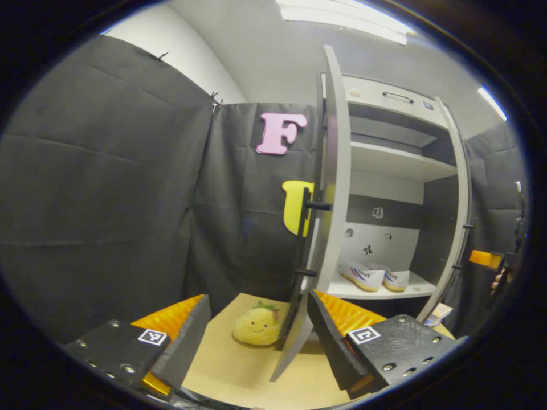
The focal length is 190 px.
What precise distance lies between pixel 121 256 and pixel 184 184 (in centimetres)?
57.7

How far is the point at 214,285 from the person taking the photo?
977 millimetres

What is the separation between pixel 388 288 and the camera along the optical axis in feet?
1.51

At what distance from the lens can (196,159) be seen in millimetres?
1053

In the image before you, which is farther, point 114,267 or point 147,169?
point 147,169

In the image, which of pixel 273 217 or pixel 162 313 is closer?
pixel 162 313

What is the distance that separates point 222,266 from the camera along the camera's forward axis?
100.9cm

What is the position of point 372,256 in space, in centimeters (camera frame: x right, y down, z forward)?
(45.3, 25.8, 70.4)

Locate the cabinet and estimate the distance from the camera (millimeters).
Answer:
[394, 162], 528 millimeters

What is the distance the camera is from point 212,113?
3.795 feet

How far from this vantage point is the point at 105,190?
49.9 cm

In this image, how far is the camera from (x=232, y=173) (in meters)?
1.07

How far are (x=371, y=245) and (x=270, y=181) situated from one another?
26.18 inches

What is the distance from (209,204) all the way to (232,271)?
0.48 metres

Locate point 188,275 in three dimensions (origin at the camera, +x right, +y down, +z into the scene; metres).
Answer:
(-0.533, 0.514, 0.994)

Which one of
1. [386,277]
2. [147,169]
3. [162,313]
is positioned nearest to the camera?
[162,313]

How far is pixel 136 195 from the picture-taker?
65.7cm

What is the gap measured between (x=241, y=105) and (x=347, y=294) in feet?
4.60
